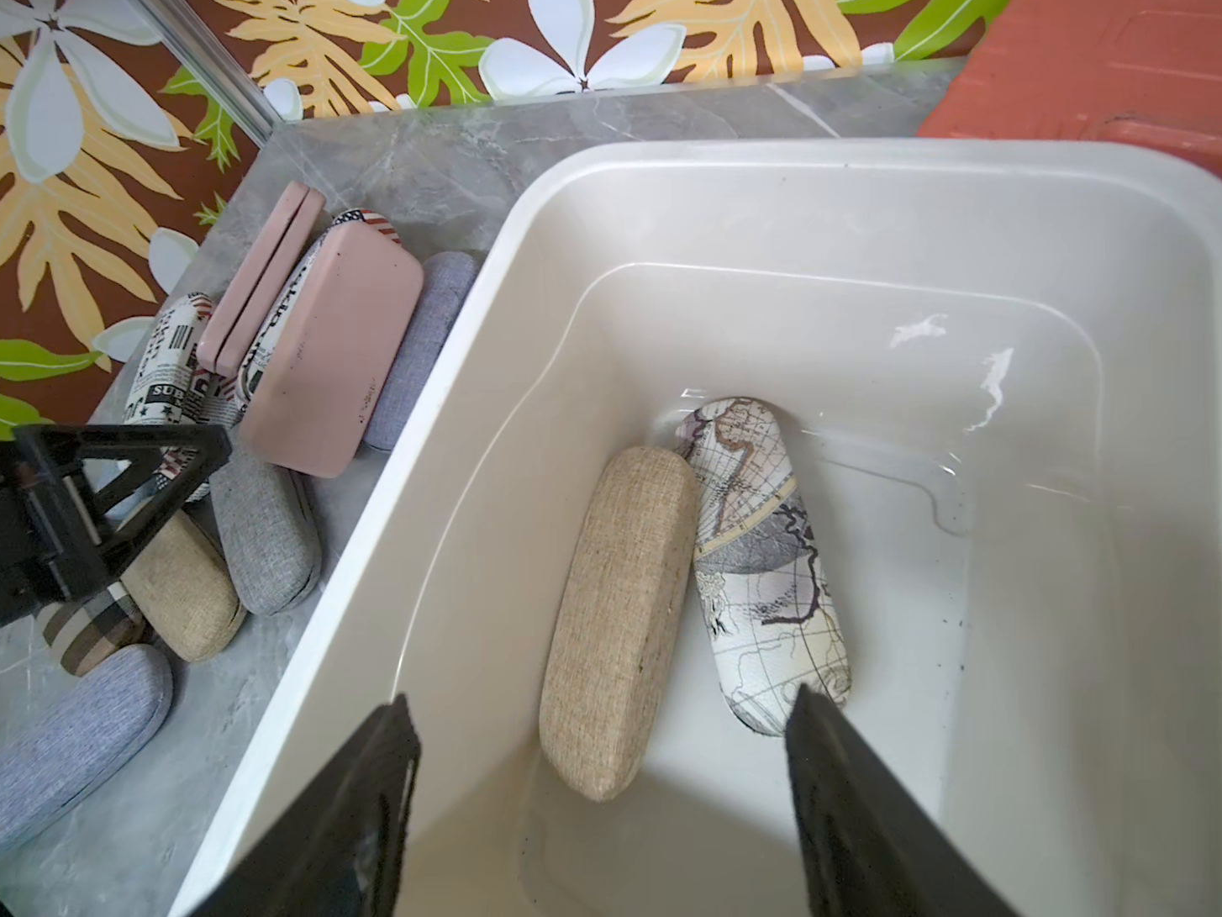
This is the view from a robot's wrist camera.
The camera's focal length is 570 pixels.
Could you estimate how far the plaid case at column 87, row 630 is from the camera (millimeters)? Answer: roughly 417 millimeters
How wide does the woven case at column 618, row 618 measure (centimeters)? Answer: roughly 6.1 centimeters
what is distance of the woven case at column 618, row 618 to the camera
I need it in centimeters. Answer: roughly 27.2 centimeters
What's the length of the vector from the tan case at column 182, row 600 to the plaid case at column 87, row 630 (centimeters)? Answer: roughly 9.1 centimeters
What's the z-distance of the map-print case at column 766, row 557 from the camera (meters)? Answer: roughly 0.277 meters
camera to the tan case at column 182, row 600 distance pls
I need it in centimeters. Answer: roughly 39.8 centimeters
